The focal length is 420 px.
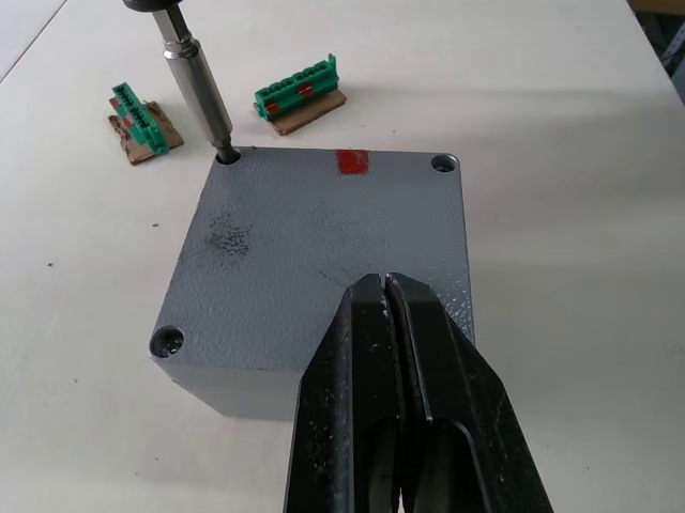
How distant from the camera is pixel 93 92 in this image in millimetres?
245

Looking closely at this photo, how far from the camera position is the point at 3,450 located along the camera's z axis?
141 mm

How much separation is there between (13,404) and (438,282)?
0.16m

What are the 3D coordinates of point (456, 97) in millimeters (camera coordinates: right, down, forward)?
(63, -88, 234)

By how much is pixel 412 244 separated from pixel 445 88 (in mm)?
161

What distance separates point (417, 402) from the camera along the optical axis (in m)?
0.06

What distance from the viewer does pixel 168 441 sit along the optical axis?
0.14 metres

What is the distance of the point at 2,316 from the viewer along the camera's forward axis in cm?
16.8

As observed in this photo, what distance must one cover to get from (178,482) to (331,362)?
10.0cm

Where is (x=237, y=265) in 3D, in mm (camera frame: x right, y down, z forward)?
(-28, 3, 112)

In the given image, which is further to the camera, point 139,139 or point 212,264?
point 139,139

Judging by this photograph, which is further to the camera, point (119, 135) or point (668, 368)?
point (119, 135)

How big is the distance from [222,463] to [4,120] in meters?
0.23

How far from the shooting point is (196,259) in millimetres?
114

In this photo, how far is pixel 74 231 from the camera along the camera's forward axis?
19.1cm

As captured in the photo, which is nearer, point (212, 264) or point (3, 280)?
point (212, 264)

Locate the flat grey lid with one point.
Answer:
(310, 242)

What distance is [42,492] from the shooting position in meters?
0.13
